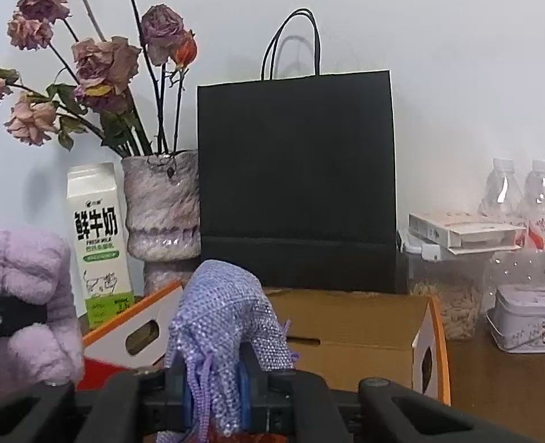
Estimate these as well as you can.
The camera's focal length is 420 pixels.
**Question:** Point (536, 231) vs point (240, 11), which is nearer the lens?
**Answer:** point (536, 231)

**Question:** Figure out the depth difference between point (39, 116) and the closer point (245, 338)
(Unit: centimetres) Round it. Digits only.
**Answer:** 34

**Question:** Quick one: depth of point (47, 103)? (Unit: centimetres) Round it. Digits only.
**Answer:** 49

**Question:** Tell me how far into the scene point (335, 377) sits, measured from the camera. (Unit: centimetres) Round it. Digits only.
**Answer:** 43

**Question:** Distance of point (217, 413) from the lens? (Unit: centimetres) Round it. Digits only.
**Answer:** 11

